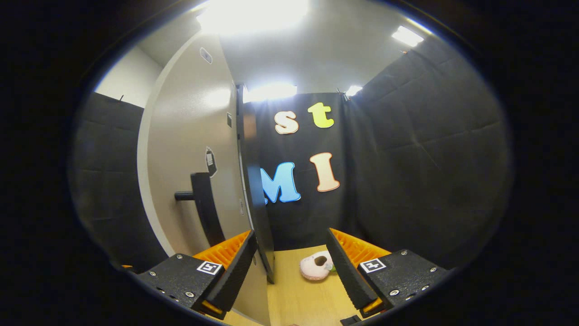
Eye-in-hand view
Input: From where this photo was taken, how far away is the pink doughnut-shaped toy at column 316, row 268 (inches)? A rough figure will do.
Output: 18 inches
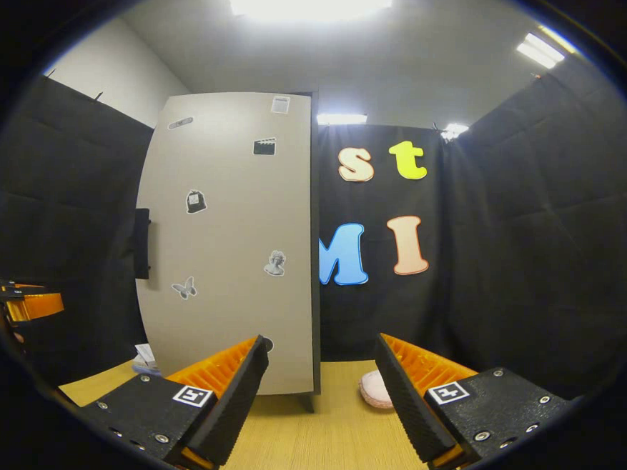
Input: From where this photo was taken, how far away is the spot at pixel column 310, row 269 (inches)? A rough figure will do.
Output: 16 inches
